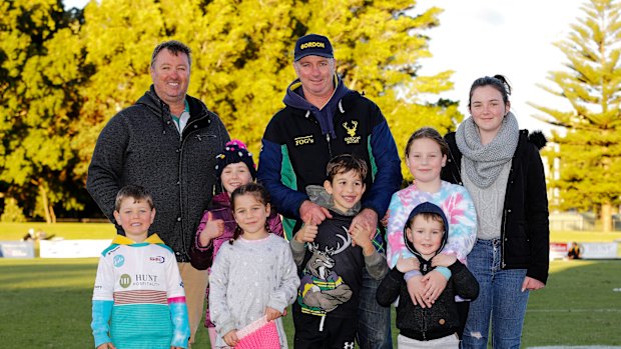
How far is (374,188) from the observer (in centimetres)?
502

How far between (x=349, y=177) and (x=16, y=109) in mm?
40647

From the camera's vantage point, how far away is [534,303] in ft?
43.3

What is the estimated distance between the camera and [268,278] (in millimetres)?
4953

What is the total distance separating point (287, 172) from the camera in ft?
17.2

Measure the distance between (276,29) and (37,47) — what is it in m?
15.1

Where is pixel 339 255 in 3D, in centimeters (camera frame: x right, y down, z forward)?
(18, 51, 496)

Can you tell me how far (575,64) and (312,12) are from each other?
71.9 ft

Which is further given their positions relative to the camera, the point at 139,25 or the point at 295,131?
the point at 139,25

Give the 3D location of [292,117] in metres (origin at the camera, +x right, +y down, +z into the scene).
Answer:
(-0.12, -0.38, 5.22)

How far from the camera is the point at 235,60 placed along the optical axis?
1455 inches

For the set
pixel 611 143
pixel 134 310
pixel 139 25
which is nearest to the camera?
pixel 134 310

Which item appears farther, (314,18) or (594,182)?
(594,182)

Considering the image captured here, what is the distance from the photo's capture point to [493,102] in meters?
4.97

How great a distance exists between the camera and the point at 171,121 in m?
5.69

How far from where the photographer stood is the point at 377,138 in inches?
203

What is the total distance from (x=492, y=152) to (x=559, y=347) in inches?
189

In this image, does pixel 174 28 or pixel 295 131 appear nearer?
pixel 295 131

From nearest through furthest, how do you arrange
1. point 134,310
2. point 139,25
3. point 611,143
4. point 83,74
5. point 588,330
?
point 134,310 < point 588,330 < point 139,25 < point 83,74 < point 611,143

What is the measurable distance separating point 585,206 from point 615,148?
14.8ft

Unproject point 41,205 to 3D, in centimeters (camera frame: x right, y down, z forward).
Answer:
(-1590, 184, 4641)

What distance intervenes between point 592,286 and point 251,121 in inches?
851

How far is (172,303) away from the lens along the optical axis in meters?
5.00
